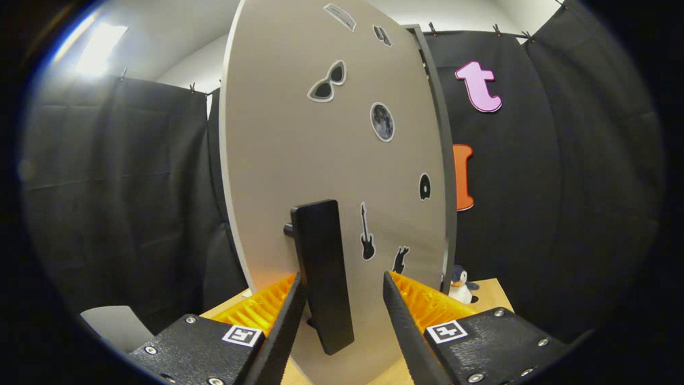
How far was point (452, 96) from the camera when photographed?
79.5 centimetres

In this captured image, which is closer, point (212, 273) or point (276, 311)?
point (276, 311)

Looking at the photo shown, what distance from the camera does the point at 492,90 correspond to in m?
0.705

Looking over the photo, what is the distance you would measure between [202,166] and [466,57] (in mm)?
1484

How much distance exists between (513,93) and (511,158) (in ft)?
1.112

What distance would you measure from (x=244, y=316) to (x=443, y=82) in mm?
1071

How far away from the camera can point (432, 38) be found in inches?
30.37

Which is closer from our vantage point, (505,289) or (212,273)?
(505,289)

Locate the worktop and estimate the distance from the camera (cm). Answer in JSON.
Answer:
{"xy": [492, 290], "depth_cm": 64.5}

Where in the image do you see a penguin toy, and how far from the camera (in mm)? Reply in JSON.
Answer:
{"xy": [460, 284], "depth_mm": 604}

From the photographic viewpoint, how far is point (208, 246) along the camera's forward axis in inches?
40.17

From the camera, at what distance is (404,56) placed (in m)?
0.293

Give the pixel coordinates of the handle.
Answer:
(322, 273)

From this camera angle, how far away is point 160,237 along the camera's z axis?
0.777 metres

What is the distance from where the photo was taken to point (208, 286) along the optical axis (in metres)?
0.961

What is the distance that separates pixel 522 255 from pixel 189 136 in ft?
5.859

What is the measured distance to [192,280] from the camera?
0.888 m

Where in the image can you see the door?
[320, 154]

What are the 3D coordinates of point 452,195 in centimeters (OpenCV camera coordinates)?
(19.8, 0.7, 36.4)

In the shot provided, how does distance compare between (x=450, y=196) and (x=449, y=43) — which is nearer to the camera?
(x=450, y=196)

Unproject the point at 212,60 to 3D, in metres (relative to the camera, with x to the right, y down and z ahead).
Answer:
(-1.196, -1.384, 1.437)
